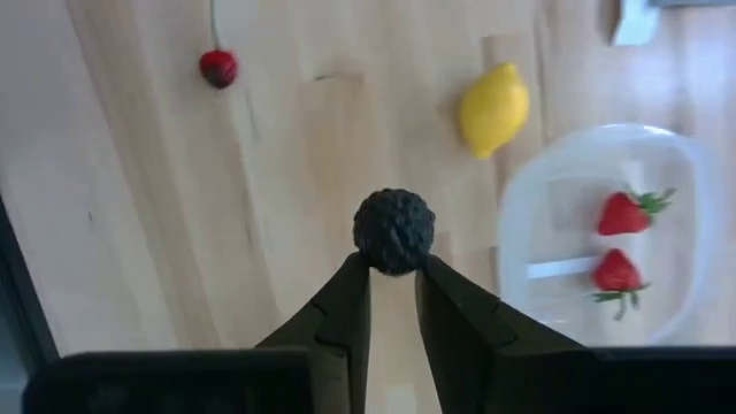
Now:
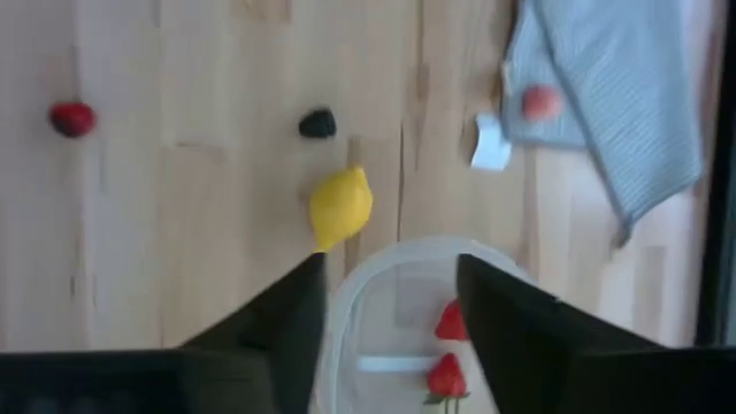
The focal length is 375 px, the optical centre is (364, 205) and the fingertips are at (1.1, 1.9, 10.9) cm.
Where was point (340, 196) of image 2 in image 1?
[494, 98]
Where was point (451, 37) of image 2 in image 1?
out of view
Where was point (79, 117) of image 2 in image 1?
[227, 66]
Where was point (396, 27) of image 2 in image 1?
out of view
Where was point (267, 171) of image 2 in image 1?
[405, 90]
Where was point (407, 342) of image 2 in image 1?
[568, 244]
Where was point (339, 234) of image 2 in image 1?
[495, 141]
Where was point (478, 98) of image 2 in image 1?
out of view
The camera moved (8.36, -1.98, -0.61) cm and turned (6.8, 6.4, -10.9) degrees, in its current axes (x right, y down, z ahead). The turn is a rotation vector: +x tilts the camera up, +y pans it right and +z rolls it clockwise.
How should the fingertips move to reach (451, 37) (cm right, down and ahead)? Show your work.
Same point in image 1: out of view, so can't triangulate
Depth ≈ 31.1 cm
Right of the camera = (x - centre x) * depth / focal length = (451 - 364) * 31.1 / 375 = 7.2 cm
Down from the camera = (y - centre y) * depth / focal length = (37 - 205) * 31.1 / 375 = -13.9 cm
From the fingertips = (right, down, depth) - fingertips = (7.2, -13.9, 31.1) - (1.1, 1.9, 10.9) = (6.1, -15.8, 20.2) cm
If I closed now, would that point be between the fingertips? no
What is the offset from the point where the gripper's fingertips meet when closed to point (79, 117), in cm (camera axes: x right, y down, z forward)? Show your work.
Same point in image 1: (227, 66)
Lens distortion: small
Without the rotation = (227, 66) rotated by (-6.8, -6.4, 10.9) degrees = (210, 83)
Shift in x = 210 - 79 = 131 px
Pixels from centre = 210 - 364 = -154 px
Depth = (focal length * move right - pixels from centre * move ahead) / shift = (375 * 8.36 - (-154) * (-0.61)) / 131 = (3135 - 93.94) / 131 = 3041.06 / 131 = 23.2 cm
Right of the camera ≈ -17.9 cm
Down from the camera ≈ -5.5 cm
From the fingertips = (right, down, depth) - fingertips = (-17.9, -5.5, 23.2) - (1.1, 1.9, 10.9) = (-19.0, -7.4, 12.3) cm
If I closed now, would that point be between the fingertips? no
